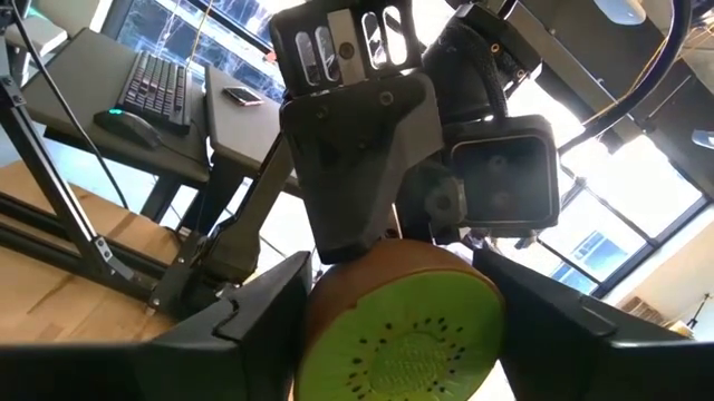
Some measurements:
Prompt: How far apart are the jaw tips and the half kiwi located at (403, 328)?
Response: approx. 33 mm

